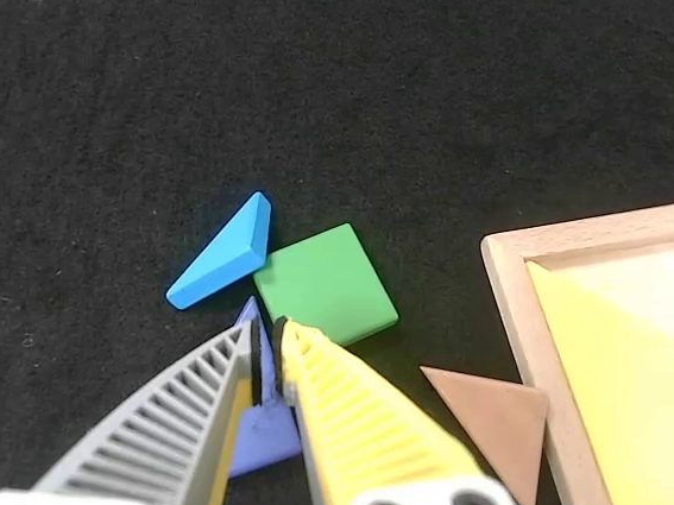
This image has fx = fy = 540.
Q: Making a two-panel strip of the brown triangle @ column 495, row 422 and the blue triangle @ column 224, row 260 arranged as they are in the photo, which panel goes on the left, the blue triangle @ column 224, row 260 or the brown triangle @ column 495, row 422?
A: The blue triangle.
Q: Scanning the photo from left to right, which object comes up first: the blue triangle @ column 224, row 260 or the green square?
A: The blue triangle.
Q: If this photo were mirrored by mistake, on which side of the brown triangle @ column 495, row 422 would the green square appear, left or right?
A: Right.
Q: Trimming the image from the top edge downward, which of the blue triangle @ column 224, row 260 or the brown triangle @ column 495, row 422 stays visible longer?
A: The brown triangle.
